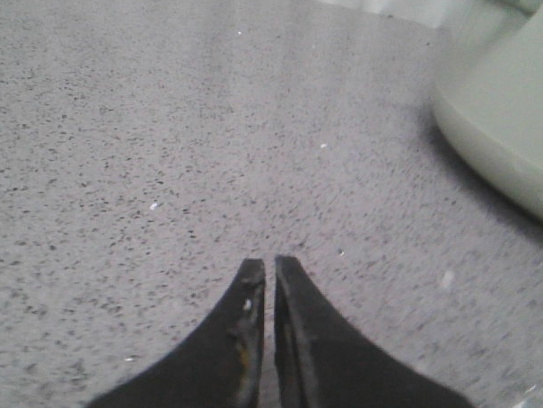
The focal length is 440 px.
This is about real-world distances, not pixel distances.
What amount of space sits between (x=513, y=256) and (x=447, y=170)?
7.6 centimetres

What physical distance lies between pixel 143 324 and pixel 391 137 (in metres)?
0.219

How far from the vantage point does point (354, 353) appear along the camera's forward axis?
71 millimetres

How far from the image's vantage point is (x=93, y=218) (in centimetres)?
18.7

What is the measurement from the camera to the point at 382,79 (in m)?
0.400

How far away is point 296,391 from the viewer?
0.075 meters

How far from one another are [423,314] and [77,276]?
0.134m

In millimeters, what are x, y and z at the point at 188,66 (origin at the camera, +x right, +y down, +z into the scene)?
(-64, -106, 335)

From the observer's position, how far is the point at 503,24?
0.738ft

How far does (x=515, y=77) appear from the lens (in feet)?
0.719

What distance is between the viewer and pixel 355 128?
308mm

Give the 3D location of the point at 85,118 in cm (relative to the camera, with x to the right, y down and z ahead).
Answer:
(-10.4, -4.8, 24.7)

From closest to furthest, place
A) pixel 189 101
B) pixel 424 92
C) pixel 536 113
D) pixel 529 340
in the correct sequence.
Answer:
pixel 529 340 < pixel 536 113 < pixel 189 101 < pixel 424 92

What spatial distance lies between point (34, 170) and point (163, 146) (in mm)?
64

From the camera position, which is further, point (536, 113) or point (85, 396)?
point (536, 113)

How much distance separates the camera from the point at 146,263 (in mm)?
173

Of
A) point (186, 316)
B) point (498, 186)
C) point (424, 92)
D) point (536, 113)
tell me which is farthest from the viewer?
point (424, 92)

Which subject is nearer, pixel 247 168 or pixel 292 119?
pixel 247 168

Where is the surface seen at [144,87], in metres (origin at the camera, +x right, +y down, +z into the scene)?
(-0.084, -0.077, 0.292)

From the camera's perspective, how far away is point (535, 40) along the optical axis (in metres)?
0.209

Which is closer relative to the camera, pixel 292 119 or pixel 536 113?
pixel 536 113

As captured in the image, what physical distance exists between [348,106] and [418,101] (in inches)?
3.03

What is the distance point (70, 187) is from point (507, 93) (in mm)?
216
